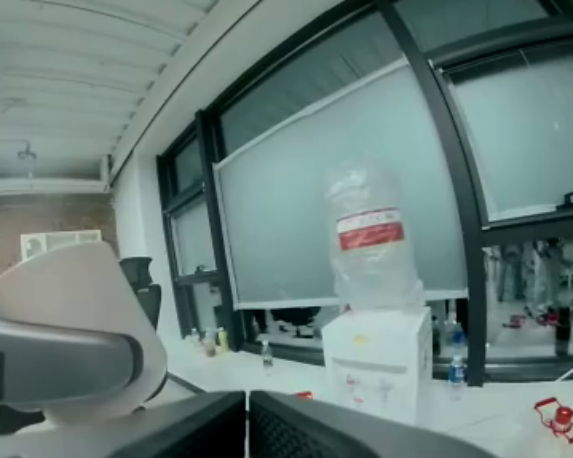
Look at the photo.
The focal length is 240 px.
**Question:** I need to know if the surface at [142, 173] is closer than 5 m to the camera. Yes or no?
**Answer:** Yes

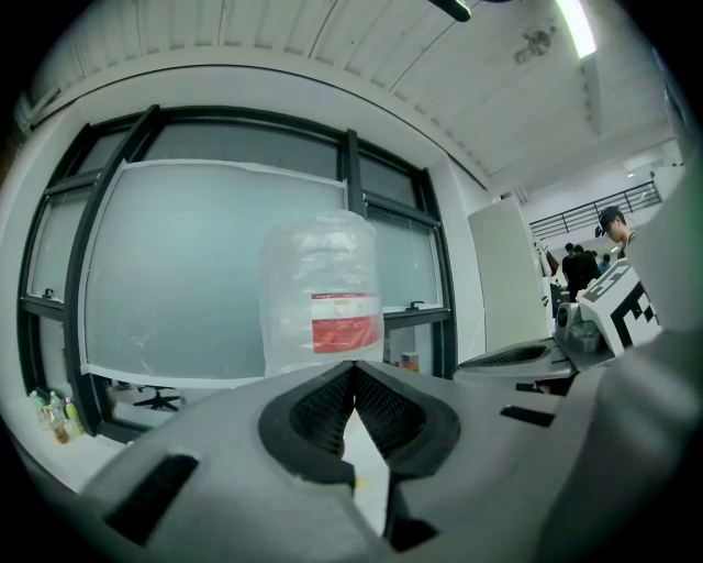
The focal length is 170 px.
**Question:** I need to know if the surface at [431, 249] is closer than 2 m to the camera. Yes or no?
**Answer:** Yes

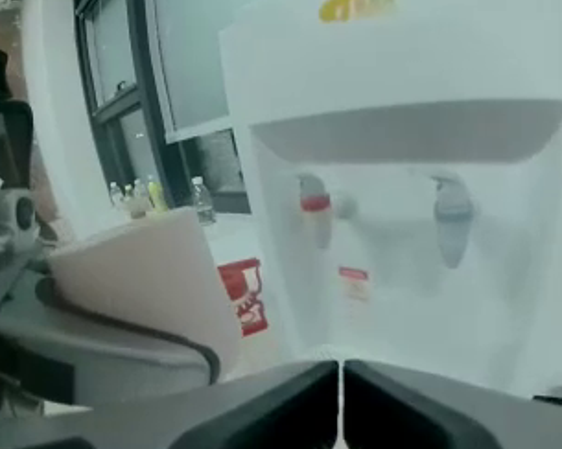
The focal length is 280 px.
**Question:** I need to know if the surface at [271, 61] is closer than 0.12 m to the camera. Yes or no?
**Answer:** No

